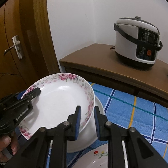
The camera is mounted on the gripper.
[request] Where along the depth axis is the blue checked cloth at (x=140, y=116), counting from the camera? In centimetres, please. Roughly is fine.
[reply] 17
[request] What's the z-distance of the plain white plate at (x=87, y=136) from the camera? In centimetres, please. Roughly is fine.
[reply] 15
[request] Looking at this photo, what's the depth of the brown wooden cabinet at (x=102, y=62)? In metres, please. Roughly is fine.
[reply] 0.32
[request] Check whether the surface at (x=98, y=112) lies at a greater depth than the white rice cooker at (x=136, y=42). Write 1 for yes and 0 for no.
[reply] 0
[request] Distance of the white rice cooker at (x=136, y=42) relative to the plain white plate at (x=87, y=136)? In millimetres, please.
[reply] 319
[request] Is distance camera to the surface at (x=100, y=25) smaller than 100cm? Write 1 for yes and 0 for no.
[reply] 1
